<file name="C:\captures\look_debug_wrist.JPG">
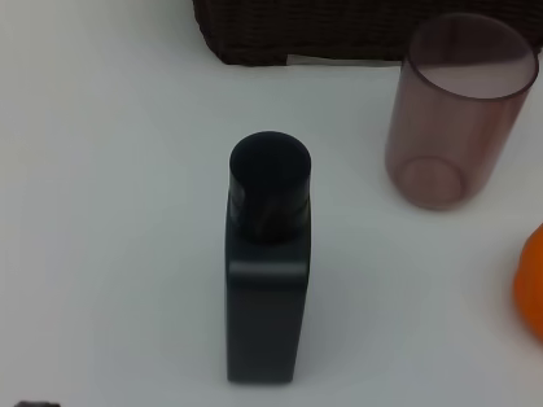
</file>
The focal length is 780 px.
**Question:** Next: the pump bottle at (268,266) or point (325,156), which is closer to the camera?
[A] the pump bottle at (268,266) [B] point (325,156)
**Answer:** [A]

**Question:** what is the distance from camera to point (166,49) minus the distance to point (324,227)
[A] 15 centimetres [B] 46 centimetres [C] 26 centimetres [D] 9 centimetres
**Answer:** [D]

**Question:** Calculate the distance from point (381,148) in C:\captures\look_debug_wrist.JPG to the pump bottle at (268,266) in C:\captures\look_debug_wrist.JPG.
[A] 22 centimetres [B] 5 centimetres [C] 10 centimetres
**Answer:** [A]

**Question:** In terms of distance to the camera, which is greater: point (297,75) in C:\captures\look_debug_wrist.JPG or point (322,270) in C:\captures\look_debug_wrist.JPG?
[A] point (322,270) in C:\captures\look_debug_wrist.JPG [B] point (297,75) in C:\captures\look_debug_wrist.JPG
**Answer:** [B]

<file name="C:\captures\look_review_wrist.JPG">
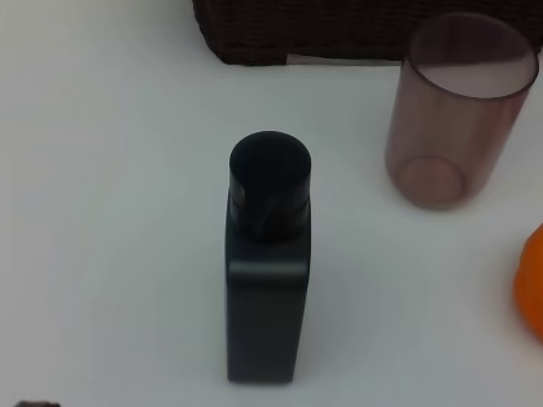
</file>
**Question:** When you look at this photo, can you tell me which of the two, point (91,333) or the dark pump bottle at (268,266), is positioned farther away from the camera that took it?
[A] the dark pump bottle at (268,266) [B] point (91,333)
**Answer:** [B]

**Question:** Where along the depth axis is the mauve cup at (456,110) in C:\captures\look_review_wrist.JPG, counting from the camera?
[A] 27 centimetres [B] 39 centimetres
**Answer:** [B]

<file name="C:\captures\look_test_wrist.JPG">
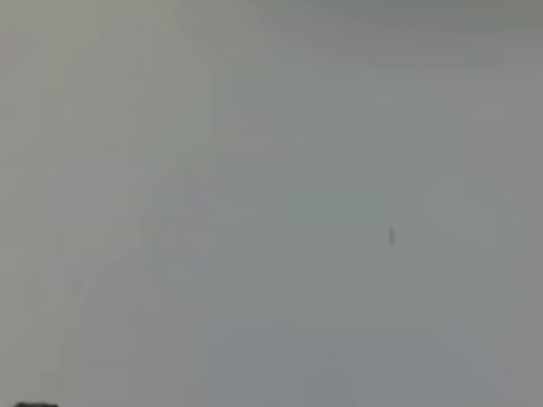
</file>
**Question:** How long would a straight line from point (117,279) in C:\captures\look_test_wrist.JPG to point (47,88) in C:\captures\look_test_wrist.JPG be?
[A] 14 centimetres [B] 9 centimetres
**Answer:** [A]

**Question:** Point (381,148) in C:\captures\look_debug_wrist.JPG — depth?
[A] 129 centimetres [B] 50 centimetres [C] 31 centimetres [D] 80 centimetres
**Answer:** [B]

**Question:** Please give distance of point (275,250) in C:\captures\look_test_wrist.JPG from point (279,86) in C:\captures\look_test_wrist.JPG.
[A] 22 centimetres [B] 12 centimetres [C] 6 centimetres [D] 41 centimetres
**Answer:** [B]

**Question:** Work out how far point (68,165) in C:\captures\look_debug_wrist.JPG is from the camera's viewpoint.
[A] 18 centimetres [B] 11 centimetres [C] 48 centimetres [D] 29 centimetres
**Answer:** [C]

